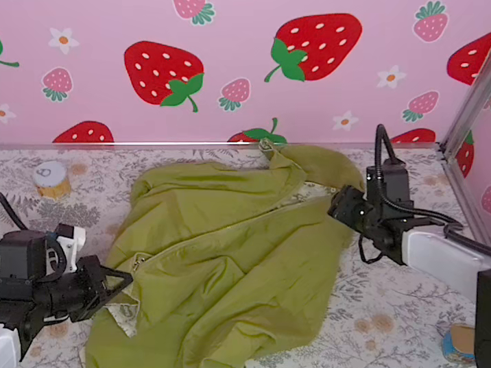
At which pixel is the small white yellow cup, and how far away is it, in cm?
(51, 180), 110.6 cm
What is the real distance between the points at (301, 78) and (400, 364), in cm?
62.5
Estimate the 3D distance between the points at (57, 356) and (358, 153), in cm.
83.5
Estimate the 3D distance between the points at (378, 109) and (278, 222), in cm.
40.0
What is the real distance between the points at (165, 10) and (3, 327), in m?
0.691
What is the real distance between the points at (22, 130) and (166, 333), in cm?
64.8
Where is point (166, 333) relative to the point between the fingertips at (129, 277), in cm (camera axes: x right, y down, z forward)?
5.8, 11.3, 7.4
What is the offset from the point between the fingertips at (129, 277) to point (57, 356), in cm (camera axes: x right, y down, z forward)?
-14.0, 15.6, 8.1
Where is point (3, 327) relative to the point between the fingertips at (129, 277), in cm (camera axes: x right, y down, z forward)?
-12.0, 1.8, -24.2
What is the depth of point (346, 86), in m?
1.145
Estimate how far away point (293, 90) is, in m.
1.147
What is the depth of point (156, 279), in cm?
87.5
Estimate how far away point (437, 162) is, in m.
1.222
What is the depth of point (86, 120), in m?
1.223
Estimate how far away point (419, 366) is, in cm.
89.8
